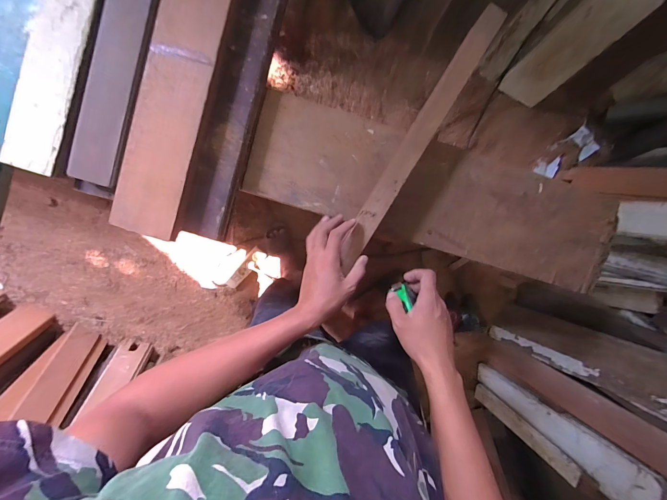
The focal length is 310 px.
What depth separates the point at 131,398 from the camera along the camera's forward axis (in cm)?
33.5

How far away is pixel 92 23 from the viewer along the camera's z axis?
1.647ft

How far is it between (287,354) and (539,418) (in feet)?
3.87

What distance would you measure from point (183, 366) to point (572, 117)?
1503 mm

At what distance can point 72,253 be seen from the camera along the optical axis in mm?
1274

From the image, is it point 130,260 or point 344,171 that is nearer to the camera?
point 344,171

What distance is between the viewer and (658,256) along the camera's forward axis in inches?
39.05

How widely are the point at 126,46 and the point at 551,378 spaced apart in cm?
154.6

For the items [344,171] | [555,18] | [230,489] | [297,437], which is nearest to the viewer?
[230,489]

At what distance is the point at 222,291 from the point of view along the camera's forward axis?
1328 millimetres

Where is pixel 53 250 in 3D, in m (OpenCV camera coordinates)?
(-1.152, 0.001, 1.257)

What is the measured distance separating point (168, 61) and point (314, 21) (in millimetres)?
709

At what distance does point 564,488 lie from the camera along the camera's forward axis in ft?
3.58

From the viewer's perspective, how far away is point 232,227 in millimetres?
1297

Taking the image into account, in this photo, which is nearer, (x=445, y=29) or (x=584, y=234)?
(x=584, y=234)

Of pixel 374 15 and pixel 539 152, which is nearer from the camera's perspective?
pixel 374 15

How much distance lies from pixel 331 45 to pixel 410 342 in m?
1.01

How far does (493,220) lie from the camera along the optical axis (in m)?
0.62

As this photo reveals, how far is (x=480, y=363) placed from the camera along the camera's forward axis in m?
1.42

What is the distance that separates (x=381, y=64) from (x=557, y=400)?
4.548ft

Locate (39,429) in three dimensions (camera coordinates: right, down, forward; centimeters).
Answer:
(-22.7, 13.8, 23.5)

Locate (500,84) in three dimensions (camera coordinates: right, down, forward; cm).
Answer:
(60.8, -60.3, 111.2)

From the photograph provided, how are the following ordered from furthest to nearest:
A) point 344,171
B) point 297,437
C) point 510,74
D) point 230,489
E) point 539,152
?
point 539,152, point 510,74, point 344,171, point 297,437, point 230,489
